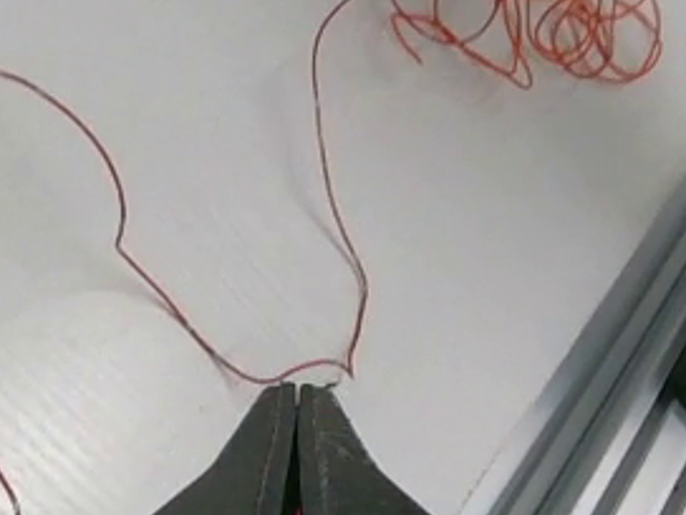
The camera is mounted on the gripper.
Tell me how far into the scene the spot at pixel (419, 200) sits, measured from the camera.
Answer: From the lens, the spot at pixel (419, 200) is about 0.442m away.
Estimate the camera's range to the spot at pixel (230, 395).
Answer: In camera coordinates, the spot at pixel (230, 395) has a depth of 0.360m.
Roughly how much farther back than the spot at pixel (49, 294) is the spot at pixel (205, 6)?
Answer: Taking the spot at pixel (49, 294) as the reference, the spot at pixel (205, 6) is farther away by 0.082m.
